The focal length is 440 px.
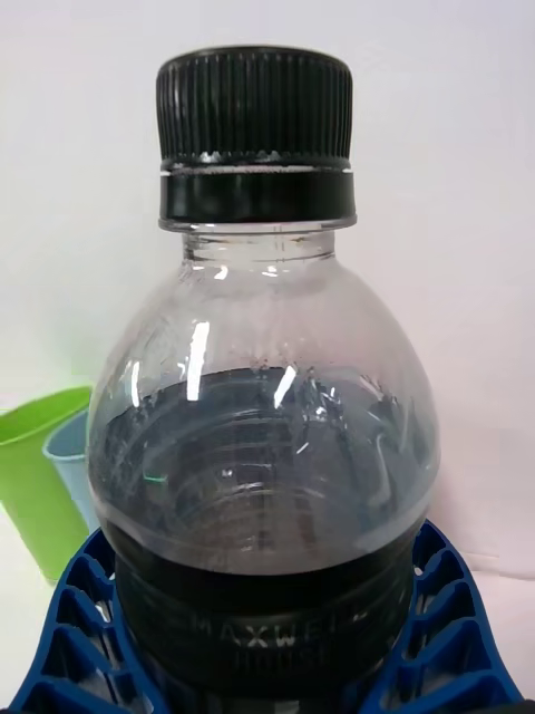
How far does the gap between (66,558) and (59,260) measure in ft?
1.228

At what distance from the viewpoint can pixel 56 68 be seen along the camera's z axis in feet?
1.500

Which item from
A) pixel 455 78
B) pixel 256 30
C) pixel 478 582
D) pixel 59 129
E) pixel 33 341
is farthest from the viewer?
pixel 33 341

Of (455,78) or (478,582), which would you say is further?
(478,582)

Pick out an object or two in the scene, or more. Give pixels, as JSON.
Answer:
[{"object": "bottle", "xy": [262, 446]}]

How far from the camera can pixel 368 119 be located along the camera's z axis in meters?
0.323

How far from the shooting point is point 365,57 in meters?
0.313

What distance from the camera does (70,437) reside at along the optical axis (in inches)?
19.12

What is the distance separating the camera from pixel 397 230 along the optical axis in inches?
13.40

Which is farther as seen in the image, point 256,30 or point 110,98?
point 110,98

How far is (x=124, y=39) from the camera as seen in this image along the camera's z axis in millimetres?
412

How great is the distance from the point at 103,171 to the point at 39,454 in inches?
12.79

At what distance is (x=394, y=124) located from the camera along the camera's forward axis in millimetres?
316

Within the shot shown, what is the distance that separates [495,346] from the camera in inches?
13.20

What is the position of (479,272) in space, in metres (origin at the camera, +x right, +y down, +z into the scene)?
(0.160, -0.065, 0.322)

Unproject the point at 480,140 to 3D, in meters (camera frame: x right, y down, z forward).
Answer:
(0.148, -0.149, 0.293)

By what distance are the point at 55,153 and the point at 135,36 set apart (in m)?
0.163

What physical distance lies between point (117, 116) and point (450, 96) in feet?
1.046
